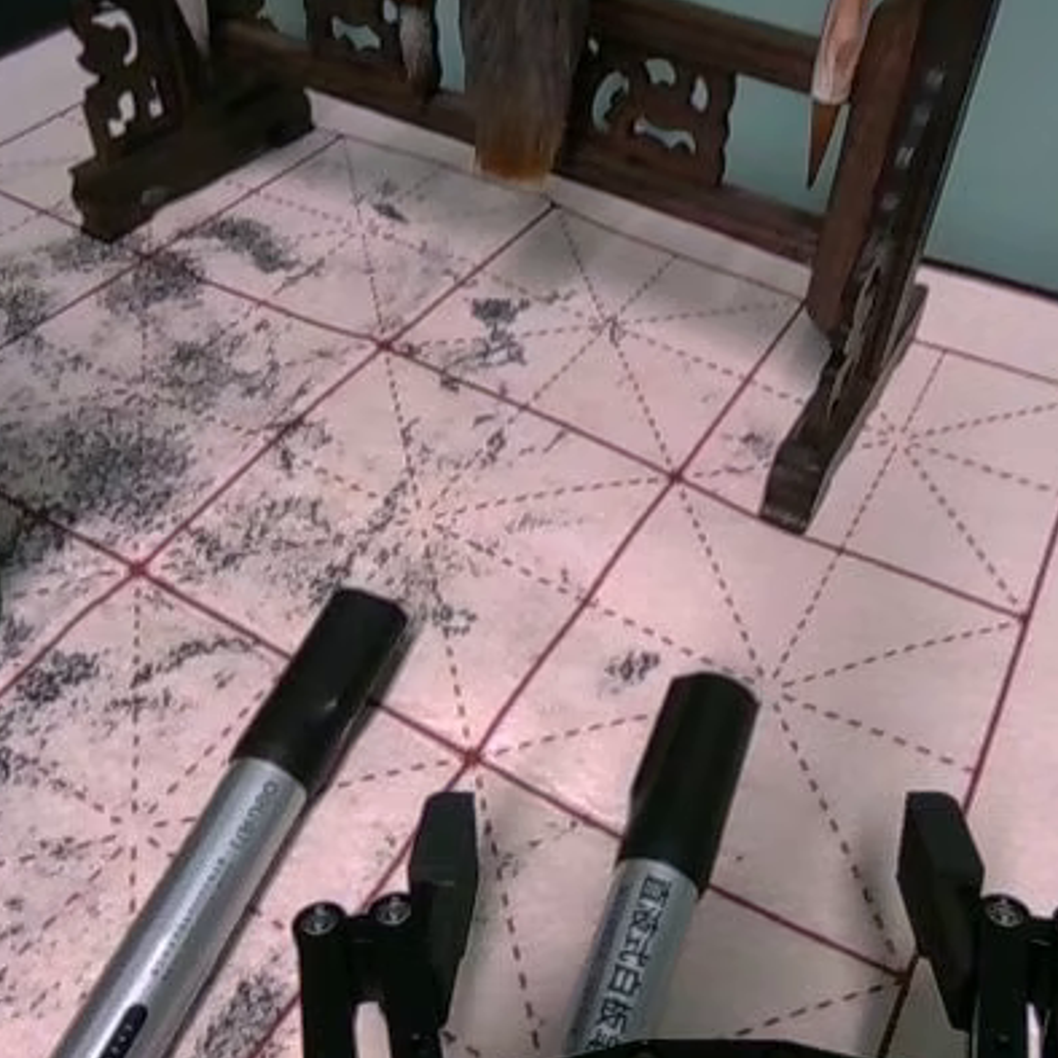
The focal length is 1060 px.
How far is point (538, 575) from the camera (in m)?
0.266
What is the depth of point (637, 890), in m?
0.196
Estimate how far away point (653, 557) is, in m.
0.273
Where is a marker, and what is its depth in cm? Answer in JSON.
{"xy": [291, 747], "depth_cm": 21.3}
